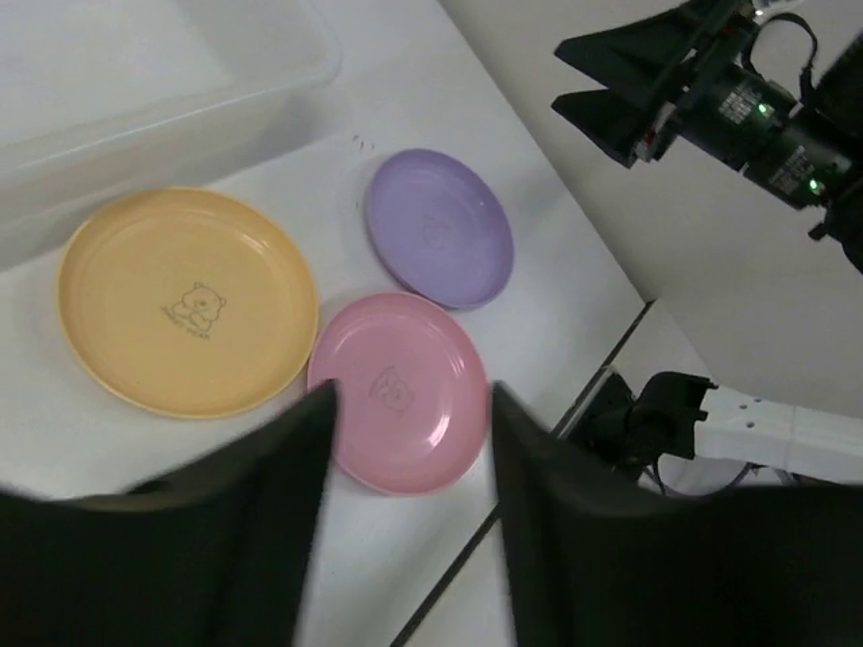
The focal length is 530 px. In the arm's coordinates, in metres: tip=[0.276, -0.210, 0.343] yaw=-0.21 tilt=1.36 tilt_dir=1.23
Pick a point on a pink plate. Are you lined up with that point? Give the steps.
Pink plate: pixel (409, 371)
Where the gripper would land if it went straight down: (198, 504)
Gap right in the image ≈ 0.175 m
Gap up in the image ≈ 0.143 m
Image right, in the arm's axes = (cos(yaw), sin(yaw)) = (cos(-0.21), sin(-0.21)) = (0.978, -0.208)
Image up, in the arm's axes = (-sin(yaw), cos(yaw)) = (0.208, 0.978)
Move = gap right × image right + gap up × image up = 0.175 × (0.978, -0.208) + 0.143 × (0.208, 0.978) = (0.201, 0.103) m
Target = tip + move = (0.276, -0.210) + (0.201, 0.103) = (0.477, -0.107) m
Length of the move = √(0.201² + 0.103²) = 0.226 m
Lined up (within 0.02 m)? 0.226 ≥ 0.02, so no
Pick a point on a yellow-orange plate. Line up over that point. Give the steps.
Yellow-orange plate: pixel (186, 299)
Where the gripper would land if it went straight down: (198, 504)
Gap right in the image ≈ -0.040 m
Gap up in the image ≈ 0.159 m
Image right, in the arm's axes = (cos(yaw), sin(yaw)) = (cos(-0.21), sin(-0.21)) = (0.978, -0.208)
Image up, in the arm's axes = (-sin(yaw), cos(yaw)) = (0.208, 0.978)
Move = gap right × image right + gap up × image up = -0.040 × (0.978, -0.208) + 0.159 × (0.208, 0.978) = (-0.006, 0.164) m
Target = tip + move = (0.276, -0.210) + (-0.006, 0.164) = (0.270, -0.046) m
Length of the move = √((-0.006)² + 0.164²) = 0.164 m
Lined up before moving (within 0.02 m)? 0.164 ≥ 0.02, so no
